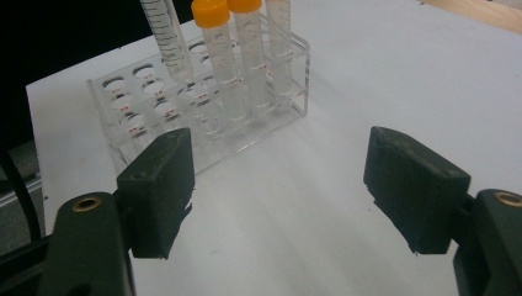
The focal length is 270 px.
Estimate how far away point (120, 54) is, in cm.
35.8
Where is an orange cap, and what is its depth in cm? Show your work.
Location: (211, 12)
Edges: (193, 14), (228, 14)
Span in the image = 228 − 193 = 35 px
True span ≈ 1.9 cm
Depth = focal length × true span ÷ span in the image = 270 × 1.9 ÷ 35 = 14.7 cm
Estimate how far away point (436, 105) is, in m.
0.24
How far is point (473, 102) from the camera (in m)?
0.24
